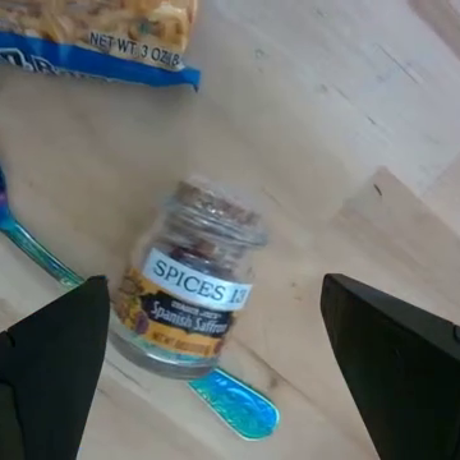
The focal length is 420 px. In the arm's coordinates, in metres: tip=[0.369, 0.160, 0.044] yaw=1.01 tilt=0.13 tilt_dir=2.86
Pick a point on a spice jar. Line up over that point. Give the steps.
Spice jar: pixel (182, 294)
Spot straight below the gripper: (225, 276)
Offset right in the image ≈ -0.012 m
Offset up in the image ≈ -0.005 m
Image right, in the arm's axes = (cos(yaw), sin(yaw)) = (cos(1.01), sin(1.01)) = (0.532, 0.847)
Image up, in the arm's axes = (-sin(yaw), cos(yaw)) = (-0.847, 0.532)
Move = offset right * image right + offset up * image up = -0.012 * (0.532, 0.847) + (-0.005) * (-0.847, 0.532) = (-0.002, -0.013) m
Goal = tip + move = (0.369, 0.160) + (-0.002, -0.013) = (0.367, 0.147) m
Distance to move = sqrt((-0.002)^2 + (-0.013)^2) = 0.013 m
Lined up to begin with (within 0.02 m)? 0.013 < 0.02, so yes
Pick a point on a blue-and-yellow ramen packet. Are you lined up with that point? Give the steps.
Blue-and-yellow ramen packet: pixel (105, 38)
Spot straight below the gripper: (225, 276)
Offset right in the image ≈ -0.036 m
Offset up in the image ≈ 0.068 m
Image right, in the arm's axes = (cos(yaw), sin(yaw)) = (cos(1.01), sin(1.01)) = (0.532, 0.847)
Image up, in the arm's axes = (-sin(yaw), cos(yaw)) = (-0.847, 0.532)
Move = offset right * image right + offset up * image up = -0.036 * (0.532, 0.847) + 0.068 * (-0.847, 0.532) = (-0.077, 0.006) m
Goal = tip + move = (0.369, 0.160) + (-0.077, 0.006) = (0.292, 0.166) m
Distance to move = sqrt((-0.077)^2 + 0.006^2) = 0.077 m
Lined up (within 0.02 m)? 0.077 >= 0.02, so no
